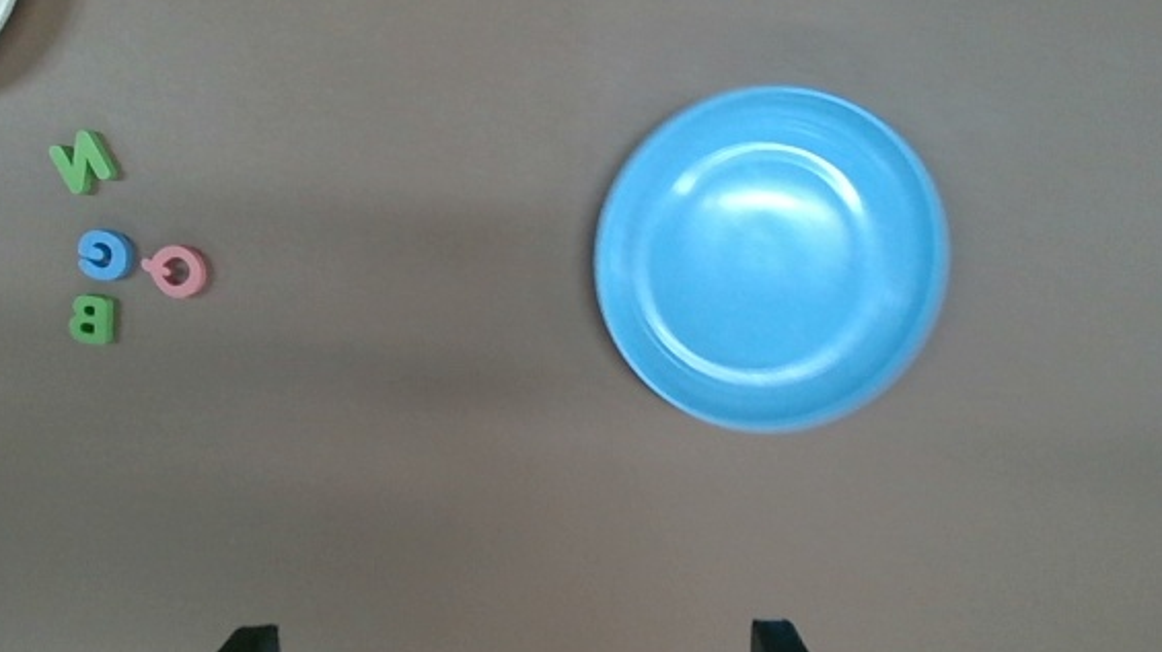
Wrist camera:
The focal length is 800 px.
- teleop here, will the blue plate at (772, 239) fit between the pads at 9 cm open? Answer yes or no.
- No
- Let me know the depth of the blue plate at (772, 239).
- 47.2 cm
